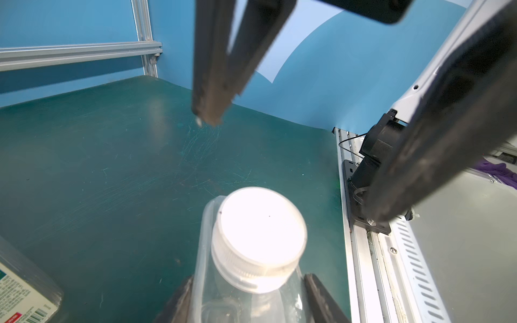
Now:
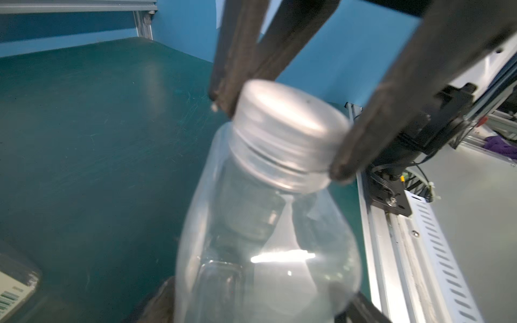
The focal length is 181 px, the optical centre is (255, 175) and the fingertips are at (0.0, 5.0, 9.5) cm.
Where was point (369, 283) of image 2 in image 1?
[349, 298]
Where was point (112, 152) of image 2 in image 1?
[122, 184]
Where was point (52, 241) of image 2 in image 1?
[71, 266]
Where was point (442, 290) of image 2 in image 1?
[416, 302]
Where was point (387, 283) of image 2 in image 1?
[366, 297]
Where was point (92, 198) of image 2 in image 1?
[105, 226]
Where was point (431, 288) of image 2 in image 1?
[406, 301]
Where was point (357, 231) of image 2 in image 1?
[340, 249]
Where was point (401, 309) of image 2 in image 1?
[378, 320]
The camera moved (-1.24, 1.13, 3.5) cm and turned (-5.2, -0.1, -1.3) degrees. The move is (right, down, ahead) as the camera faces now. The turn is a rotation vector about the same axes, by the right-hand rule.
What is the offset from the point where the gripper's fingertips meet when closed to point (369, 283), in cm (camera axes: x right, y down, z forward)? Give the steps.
Match in image 1: (349, 298)
Lens distortion: small
Corrected for the turn = (349, 298) rotated by (5.2, 0.1, 1.3) degrees = (342, 277)
Disparity in x = 342 − 369 = -27 px
Pixels from centre = 342 − 255 = 87 px
Depth = (focal length × move right − pixels from centre × move ahead) ÷ disparity = (181 × (-1.24) − 87 × 3.5) ÷ (-27) = (-224.44 − 304.5) ÷ (-27) = -528.94 ÷ (-27) = 19.6 cm
Right of the camera ≈ 12.4 cm
Down from the camera ≈ 10.9 cm
From the fingertips = (right, down, depth) − fingertips = (12.4, 10.9, 19.6) − (0.0, 5.0, 9.5) = (12.4, 5.9, 10.1) cm
Between the fingers? no
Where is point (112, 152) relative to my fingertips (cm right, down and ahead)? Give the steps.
Match in image 1: (122, 184)
Lens distortion: small, but non-square pixels can throw off triangulation
Estimated depth ≈ 23.7 cm
Right of the camera ≈ -18.6 cm
Down from the camera ≈ -2.9 cm
From the fingertips = (right, down, depth) − fingertips = (-18.6, -2.9, 23.7) − (0.0, 5.0, 9.5) = (-18.6, -7.9, 14.2) cm
Between the fingers? no
